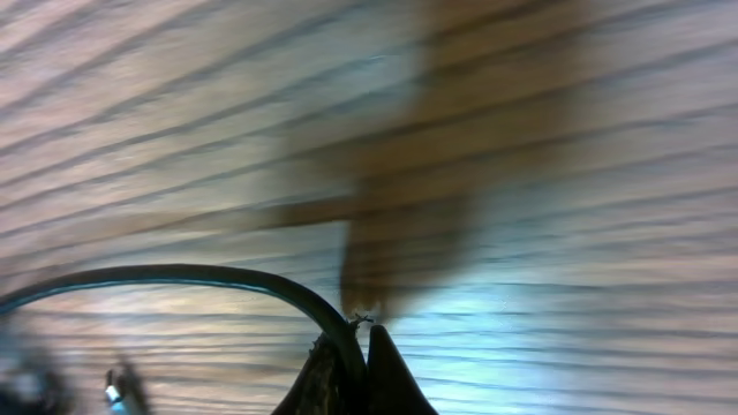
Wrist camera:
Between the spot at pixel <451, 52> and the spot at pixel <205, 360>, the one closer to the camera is the spot at pixel <451, 52>.
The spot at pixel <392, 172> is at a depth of 82 mm.
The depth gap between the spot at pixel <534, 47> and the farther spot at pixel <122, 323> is 59 mm.
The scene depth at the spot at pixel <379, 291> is 97 mm.
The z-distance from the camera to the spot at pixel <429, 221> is 86 mm.
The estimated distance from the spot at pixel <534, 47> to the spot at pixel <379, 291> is 65 mm.
